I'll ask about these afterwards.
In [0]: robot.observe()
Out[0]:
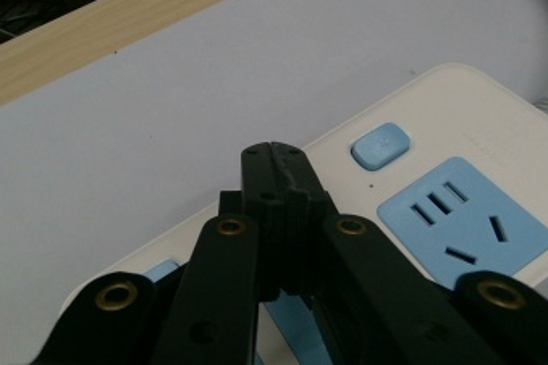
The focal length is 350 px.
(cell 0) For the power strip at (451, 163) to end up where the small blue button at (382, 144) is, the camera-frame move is 0.02 m left, 0.01 m up and 0.01 m forward.
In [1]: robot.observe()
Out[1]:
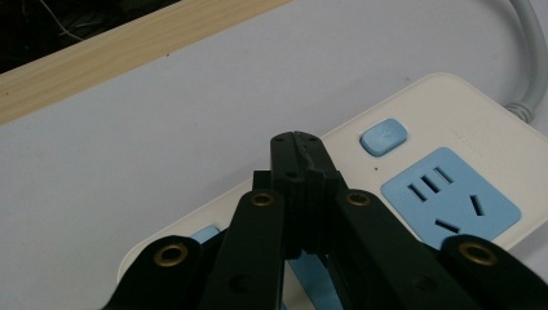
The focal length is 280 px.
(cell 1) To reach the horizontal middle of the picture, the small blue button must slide left.
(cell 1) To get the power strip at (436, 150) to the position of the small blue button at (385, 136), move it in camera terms 0.02 m left, 0.01 m up and 0.00 m forward.
